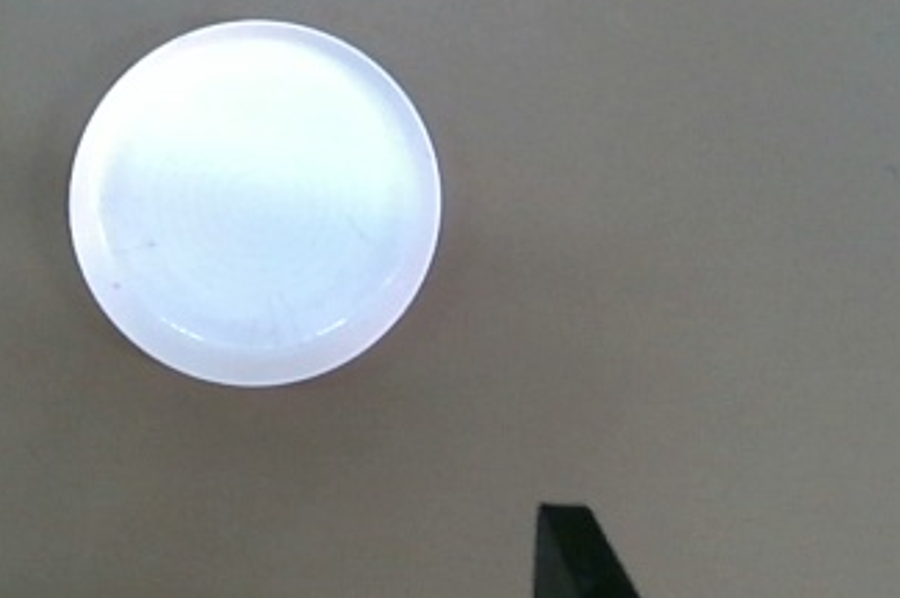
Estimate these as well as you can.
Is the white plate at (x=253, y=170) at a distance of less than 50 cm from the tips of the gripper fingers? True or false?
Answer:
true
